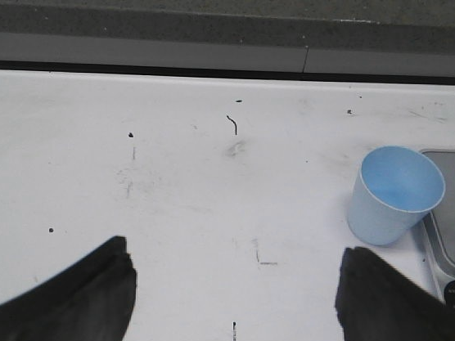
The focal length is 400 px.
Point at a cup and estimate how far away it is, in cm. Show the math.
Location: (400, 184)
Opposite edges: (349, 226), (427, 158)
Size in pixels = sqrt((427 - 349)**2 + (226 - 158)**2) = 103 px
Real size ~ 10.0 cm
Distance = focal length * real size / size in pixels = 400 * 10.0 / 103 = 38.8 cm
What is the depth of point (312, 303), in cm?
37.2
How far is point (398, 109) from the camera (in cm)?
53.8
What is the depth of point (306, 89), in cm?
55.4
